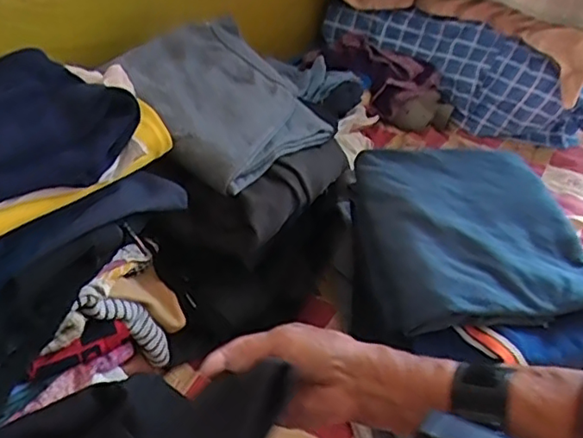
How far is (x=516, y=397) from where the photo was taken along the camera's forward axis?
378mm

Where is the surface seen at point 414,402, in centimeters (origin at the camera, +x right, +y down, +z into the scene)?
(8.3, 12.3, 40.4)

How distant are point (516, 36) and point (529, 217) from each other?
0.588 meters

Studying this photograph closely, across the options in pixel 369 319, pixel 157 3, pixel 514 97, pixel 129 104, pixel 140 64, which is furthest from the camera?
pixel 514 97

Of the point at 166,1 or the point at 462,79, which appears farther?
the point at 462,79

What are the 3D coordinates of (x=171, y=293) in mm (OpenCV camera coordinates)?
(-140, 87, 701)

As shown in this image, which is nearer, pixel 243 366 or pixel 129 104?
pixel 243 366

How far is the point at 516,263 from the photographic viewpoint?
626 millimetres

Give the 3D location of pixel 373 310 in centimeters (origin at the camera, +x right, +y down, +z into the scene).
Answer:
(8.7, 9.7, 63.7)

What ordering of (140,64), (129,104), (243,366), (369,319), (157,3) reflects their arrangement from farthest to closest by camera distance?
(157,3)
(140,64)
(369,319)
(129,104)
(243,366)

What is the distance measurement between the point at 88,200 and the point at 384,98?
2.570 feet

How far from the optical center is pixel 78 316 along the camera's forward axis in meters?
0.587

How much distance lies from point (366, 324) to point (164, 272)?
0.241m

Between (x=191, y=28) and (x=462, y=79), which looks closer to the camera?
(x=191, y=28)

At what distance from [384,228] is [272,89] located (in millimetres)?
249

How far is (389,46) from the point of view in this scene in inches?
49.59

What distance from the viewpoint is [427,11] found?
1.175 m

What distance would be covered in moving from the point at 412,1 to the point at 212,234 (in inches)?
28.13

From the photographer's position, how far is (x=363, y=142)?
107.4 cm

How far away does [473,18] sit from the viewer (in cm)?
114.1

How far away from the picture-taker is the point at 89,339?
1.965 ft

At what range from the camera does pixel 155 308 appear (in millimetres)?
659

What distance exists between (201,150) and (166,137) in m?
0.057
